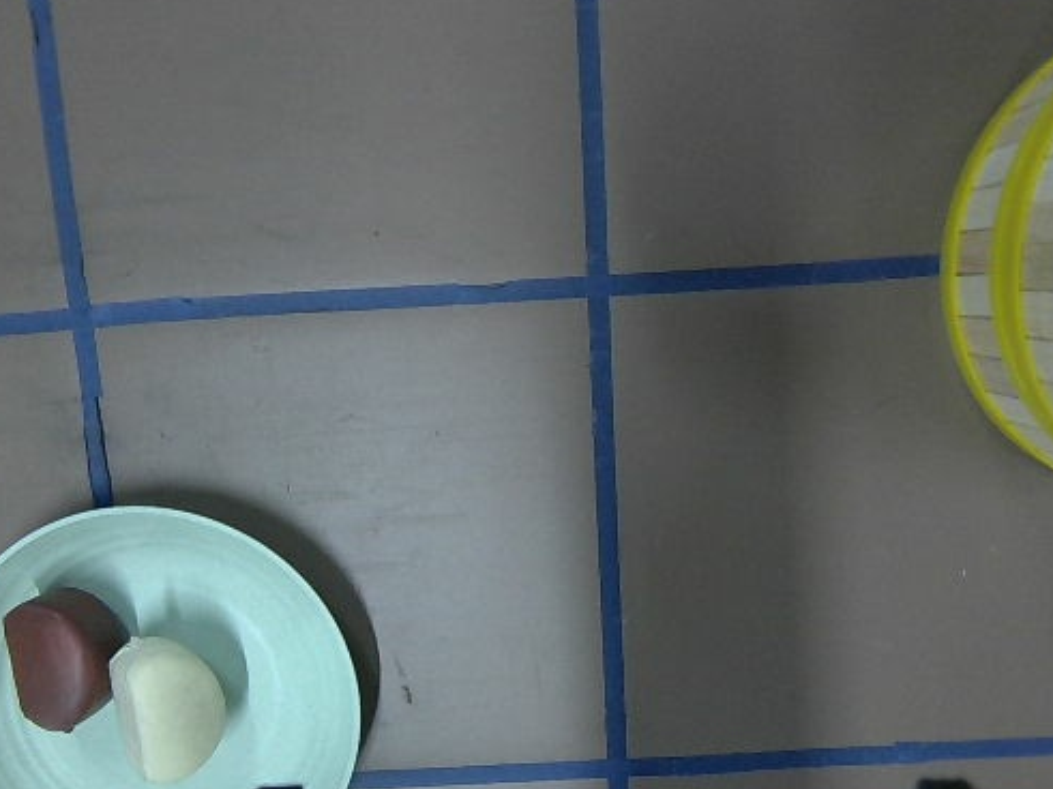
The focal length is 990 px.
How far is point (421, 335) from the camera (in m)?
0.464
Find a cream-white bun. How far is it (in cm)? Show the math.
Position in the image: (172, 706)
Endpoints: (147, 638), (194, 771)
Apparent span = sqrt((194 - 147)**2 + (771 - 638)**2) = 141 px
Actual span ~ 6.6 cm
Distance = focal length * actual span / apparent span = 990 * 6.6 / 141 = 46.3 cm
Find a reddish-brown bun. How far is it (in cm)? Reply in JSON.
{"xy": [56, 659], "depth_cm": 45.0}
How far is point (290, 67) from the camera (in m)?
0.444
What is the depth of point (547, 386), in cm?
46.7
